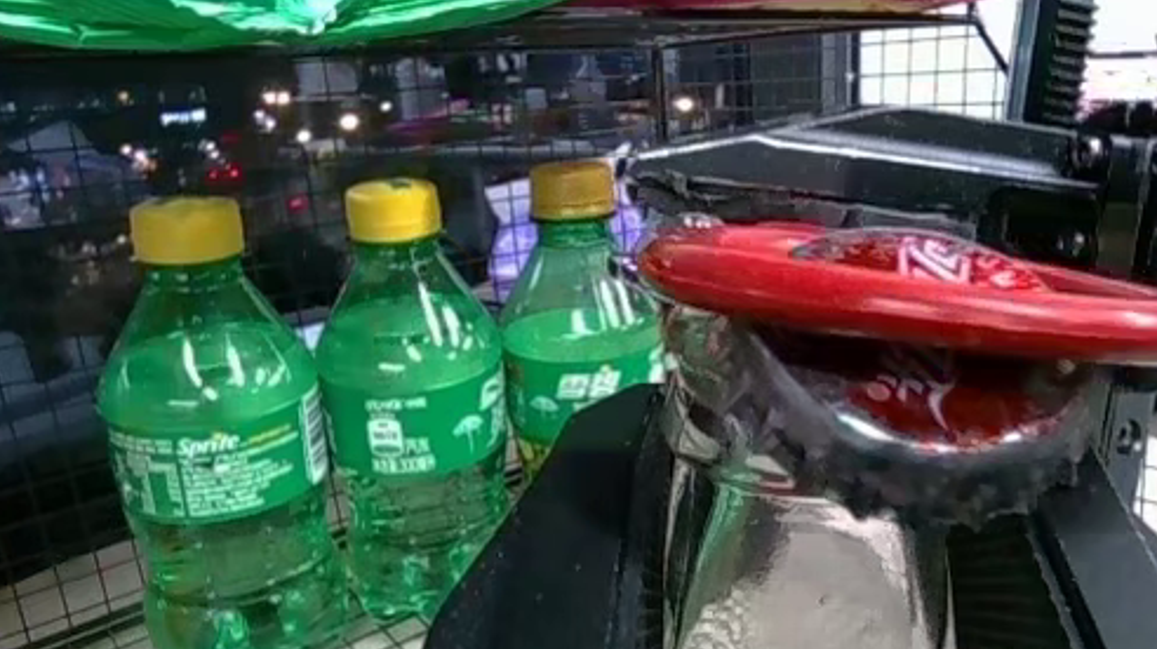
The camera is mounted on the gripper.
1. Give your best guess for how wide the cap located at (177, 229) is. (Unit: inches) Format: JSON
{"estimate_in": 0.7}
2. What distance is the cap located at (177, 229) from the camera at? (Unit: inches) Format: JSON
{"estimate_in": 10.4}
